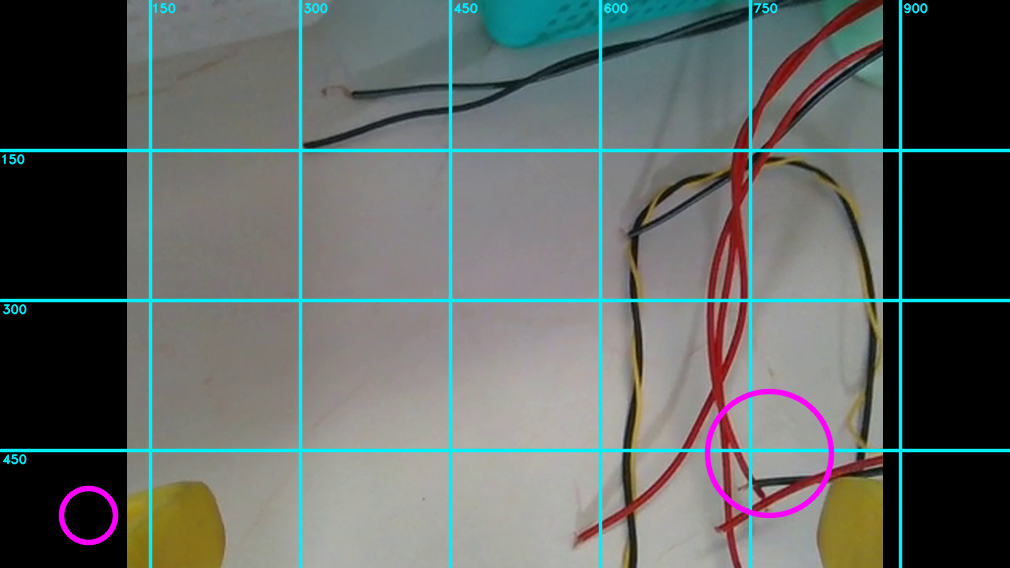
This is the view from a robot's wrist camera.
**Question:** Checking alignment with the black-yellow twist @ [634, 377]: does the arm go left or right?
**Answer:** Right!

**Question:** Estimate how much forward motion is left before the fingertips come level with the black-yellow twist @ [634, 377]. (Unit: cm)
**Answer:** 16.8 cm.

